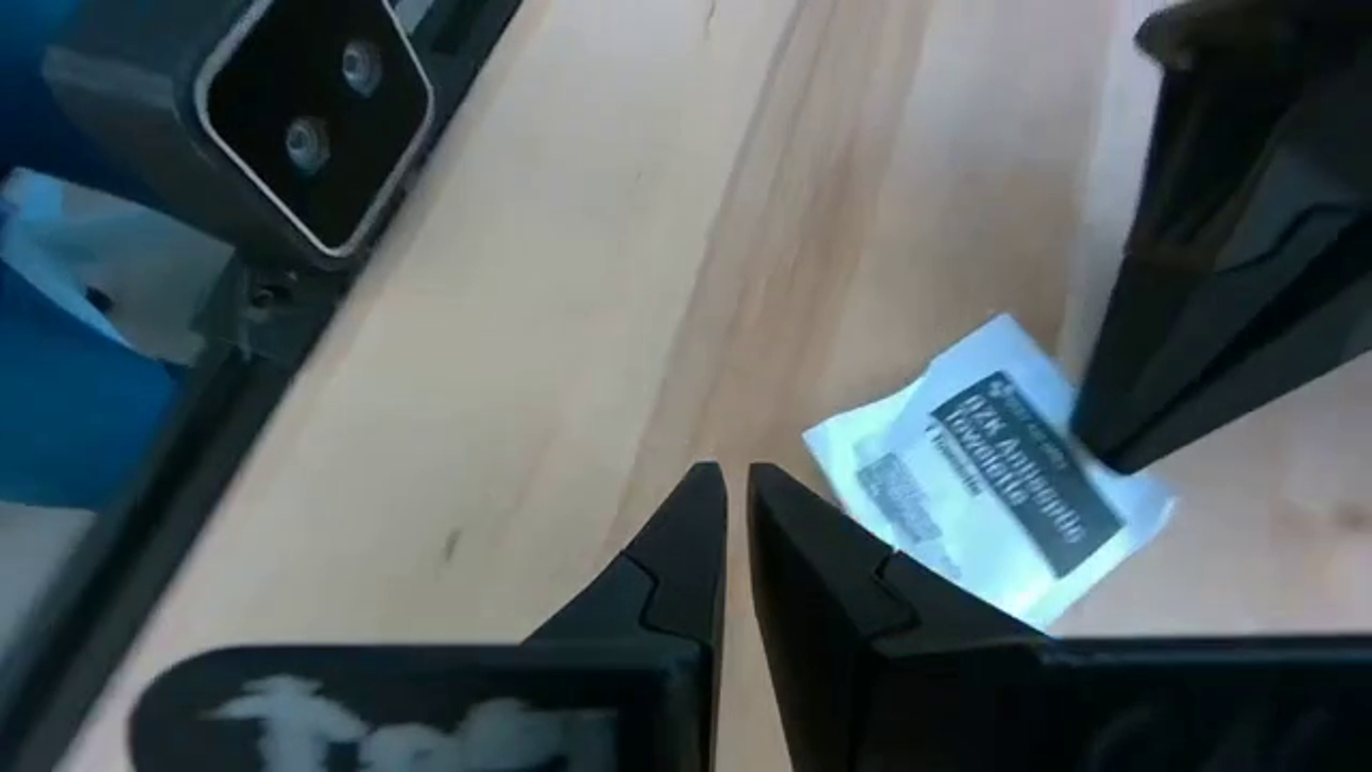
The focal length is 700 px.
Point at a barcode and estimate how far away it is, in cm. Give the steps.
Location: (888, 481)
Endpoints: (875, 462), (926, 538)
Size in the image = √((926 − 875)² + (538 − 462)²) = 92 px
Actual size ≈ 1.5 cm
Distance from the camera = focal length × actual size ÷ size in the image = 700 × 1.5 ÷ 92 = 11.4 cm
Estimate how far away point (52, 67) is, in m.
0.09
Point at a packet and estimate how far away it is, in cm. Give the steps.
Location: (965, 474)
Endpoints: (905, 388), (1089, 589)
Size in the image = √((1089 − 905)² + (589 − 388)²) = 273 px
Actual size ≈ 4.5 cm
Distance from the camera = focal length × actual size ÷ size in the image = 700 × 4.5 ÷ 273 = 11.5 cm
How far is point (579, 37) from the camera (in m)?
0.16
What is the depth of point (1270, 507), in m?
0.12
